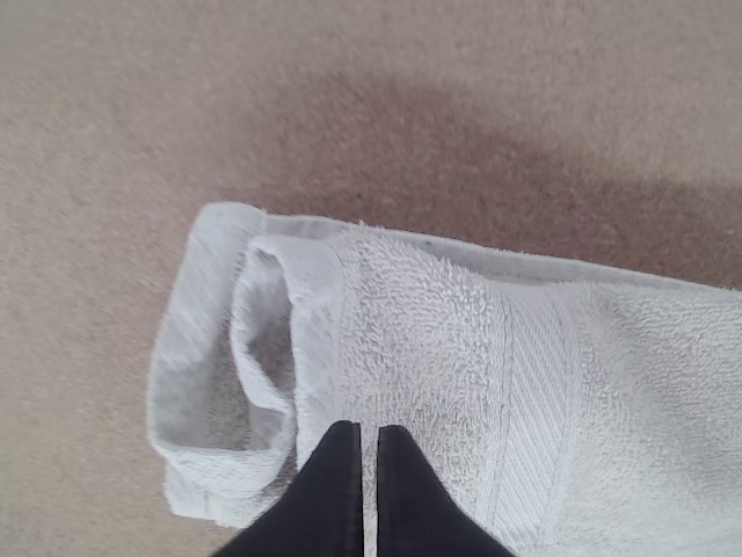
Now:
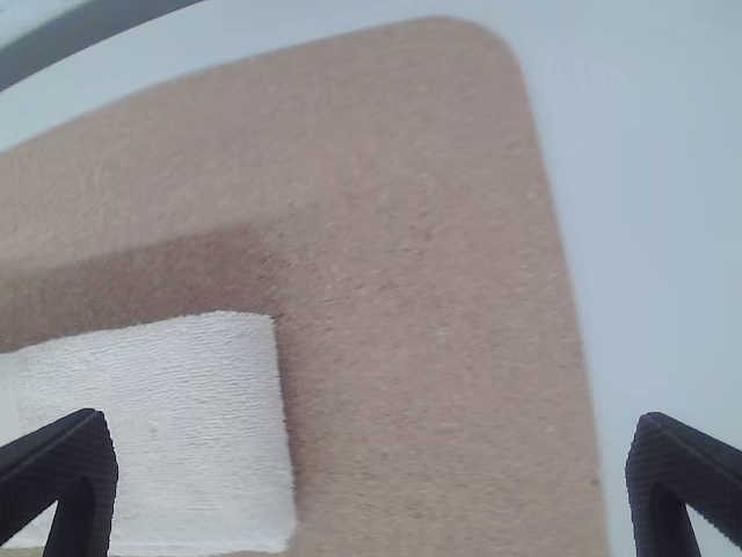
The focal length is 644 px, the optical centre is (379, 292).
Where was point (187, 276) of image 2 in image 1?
[692, 206]
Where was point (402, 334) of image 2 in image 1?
out of view
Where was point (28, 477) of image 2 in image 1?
on the gripper
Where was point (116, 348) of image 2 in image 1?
[674, 313]
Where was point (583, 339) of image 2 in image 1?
out of view
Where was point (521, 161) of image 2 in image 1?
out of view
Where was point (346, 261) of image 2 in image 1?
out of view
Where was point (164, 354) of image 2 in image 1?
[730, 339]
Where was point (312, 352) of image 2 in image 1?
out of view
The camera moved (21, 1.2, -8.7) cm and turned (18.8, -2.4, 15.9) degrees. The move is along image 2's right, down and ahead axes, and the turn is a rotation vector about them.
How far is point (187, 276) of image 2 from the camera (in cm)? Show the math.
In image 1: (692, 206)
Lens distortion: too large to triangulate
Depth by eye: about 29.2 cm
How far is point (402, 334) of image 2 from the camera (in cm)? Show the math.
In image 1: out of view, so can't triangulate
Depth by eye: about 27.4 cm
